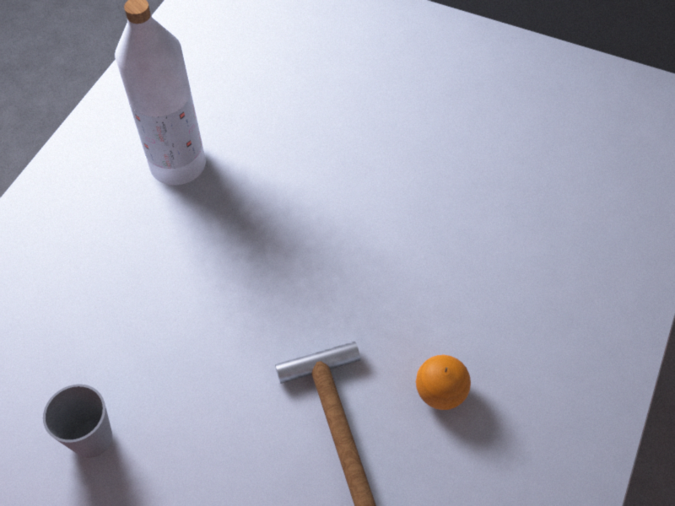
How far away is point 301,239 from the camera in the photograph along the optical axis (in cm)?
124.0

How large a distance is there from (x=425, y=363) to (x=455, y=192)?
321 millimetres

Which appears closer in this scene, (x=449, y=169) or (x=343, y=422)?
(x=343, y=422)

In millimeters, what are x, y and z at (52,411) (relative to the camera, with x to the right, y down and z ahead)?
(-344, 191, 1022)

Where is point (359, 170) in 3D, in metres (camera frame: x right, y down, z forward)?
(0.035, -0.127, 1.309)

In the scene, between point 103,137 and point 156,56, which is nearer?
point 156,56

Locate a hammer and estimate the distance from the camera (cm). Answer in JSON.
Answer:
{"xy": [333, 410], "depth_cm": 106.9}

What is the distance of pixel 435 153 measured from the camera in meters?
1.33

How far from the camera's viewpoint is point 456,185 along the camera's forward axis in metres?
1.29

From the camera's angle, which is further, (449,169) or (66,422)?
(449,169)

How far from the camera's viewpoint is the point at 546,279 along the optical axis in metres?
1.20

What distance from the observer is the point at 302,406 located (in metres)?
1.10

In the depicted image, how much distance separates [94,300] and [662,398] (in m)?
1.36

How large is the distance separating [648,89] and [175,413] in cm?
91.7

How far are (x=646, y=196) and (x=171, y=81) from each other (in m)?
0.72

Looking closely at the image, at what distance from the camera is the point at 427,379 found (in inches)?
41.61

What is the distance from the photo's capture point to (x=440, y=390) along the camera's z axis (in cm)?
104.9

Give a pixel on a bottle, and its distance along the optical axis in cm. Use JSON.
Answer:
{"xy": [159, 97], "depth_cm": 113.6}

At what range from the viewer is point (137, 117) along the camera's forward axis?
1185 millimetres
